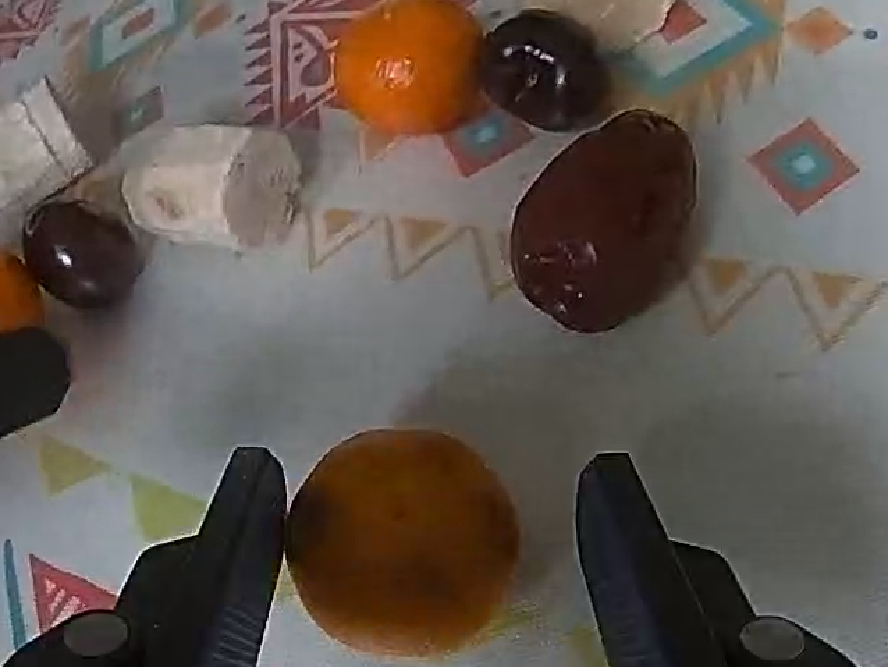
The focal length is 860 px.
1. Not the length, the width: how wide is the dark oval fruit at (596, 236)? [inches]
1.1 inches
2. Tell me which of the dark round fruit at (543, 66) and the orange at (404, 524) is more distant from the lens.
the dark round fruit
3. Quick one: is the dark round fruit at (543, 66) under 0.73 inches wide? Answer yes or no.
no
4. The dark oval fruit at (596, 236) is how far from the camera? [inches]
5.4 inches
